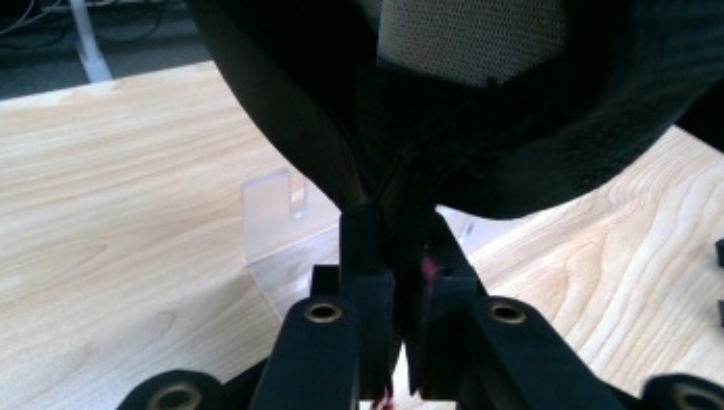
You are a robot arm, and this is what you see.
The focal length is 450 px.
### what depth is point [344, 344] at
About 6.6 cm

### camera to point [194, 396] longer than camera to point [429, 296]? Write 1 for yes and 0 for no.
0

### Give the 3D distance separating point [344, 344] and point [275, 267].
About 37.7 cm

### What's the straight distance from point [194, 396] over to point [429, 296]?
About 4.3 cm

### how far away is point [275, 267] from the camera in this shot
About 43.2 cm

